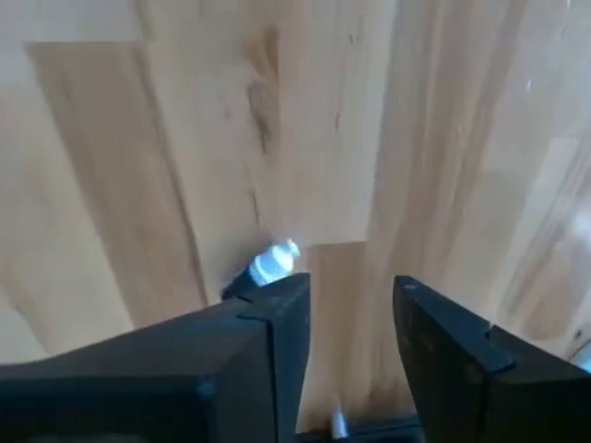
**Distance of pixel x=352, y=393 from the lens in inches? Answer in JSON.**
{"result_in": 12.3}

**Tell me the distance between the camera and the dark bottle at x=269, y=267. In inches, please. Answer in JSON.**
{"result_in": 8.1}

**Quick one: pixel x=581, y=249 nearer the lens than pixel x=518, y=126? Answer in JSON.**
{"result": false}

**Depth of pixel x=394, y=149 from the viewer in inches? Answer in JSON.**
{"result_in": 7.3}

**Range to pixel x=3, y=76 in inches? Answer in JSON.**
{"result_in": 5.9}

